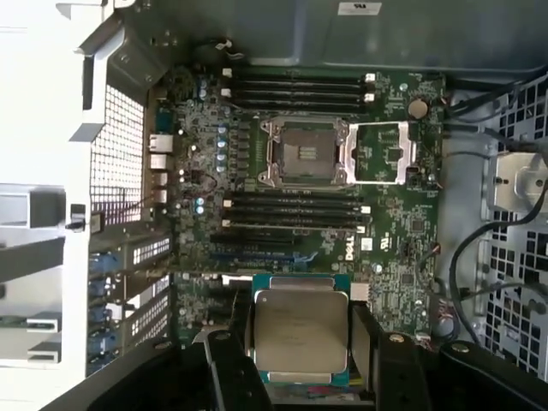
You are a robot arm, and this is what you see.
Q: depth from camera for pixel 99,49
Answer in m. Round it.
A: Roughly 0.23 m
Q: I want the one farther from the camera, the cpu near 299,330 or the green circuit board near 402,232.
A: The green circuit board
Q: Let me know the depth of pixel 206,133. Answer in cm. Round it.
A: Roughly 36 cm
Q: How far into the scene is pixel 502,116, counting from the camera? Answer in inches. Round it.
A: Roughly 14 in
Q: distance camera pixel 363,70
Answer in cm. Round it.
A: Roughly 35 cm
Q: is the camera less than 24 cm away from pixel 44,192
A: No
